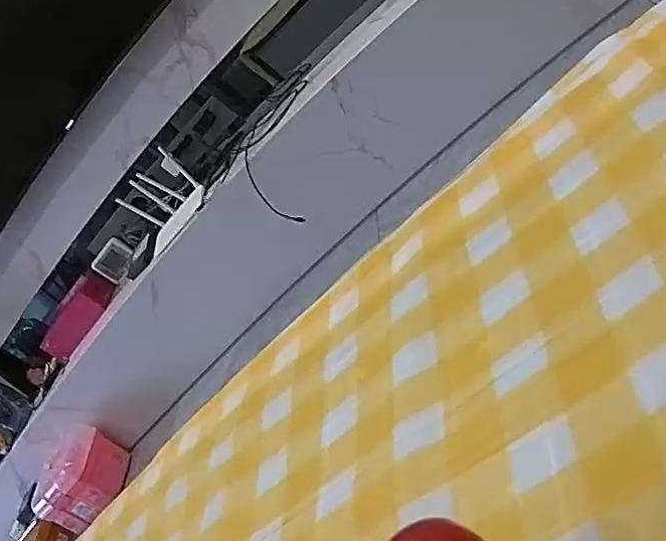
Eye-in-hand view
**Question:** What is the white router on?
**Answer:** The white router is on the marble-patterned shelf.

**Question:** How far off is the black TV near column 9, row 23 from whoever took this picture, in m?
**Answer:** About 1.69 m.

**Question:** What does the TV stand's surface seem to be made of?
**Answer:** Marble or marble-look tile

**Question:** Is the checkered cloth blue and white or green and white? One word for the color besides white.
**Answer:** Yellow

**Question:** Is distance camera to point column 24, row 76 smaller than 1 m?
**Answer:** No.

